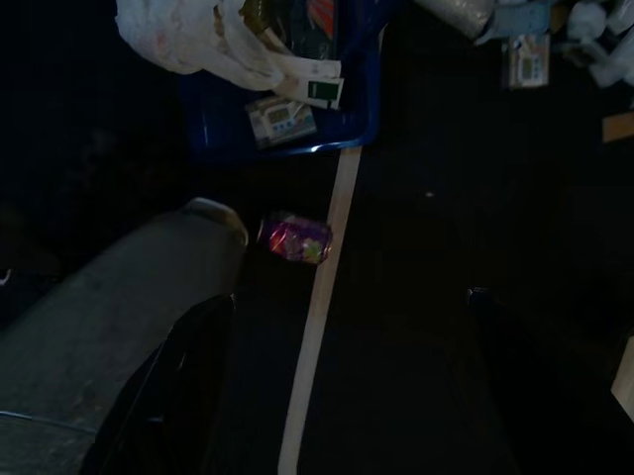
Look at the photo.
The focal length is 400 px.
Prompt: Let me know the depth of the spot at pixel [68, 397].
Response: approximately 4.0 in

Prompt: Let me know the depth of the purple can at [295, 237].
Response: approximately 22.1 in

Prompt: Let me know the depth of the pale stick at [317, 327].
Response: approximately 25.2 in

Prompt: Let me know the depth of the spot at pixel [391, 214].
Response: approximately 24.3 in

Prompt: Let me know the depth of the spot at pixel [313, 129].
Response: approximately 22.1 in

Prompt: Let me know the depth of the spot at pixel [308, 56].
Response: approximately 21.1 in

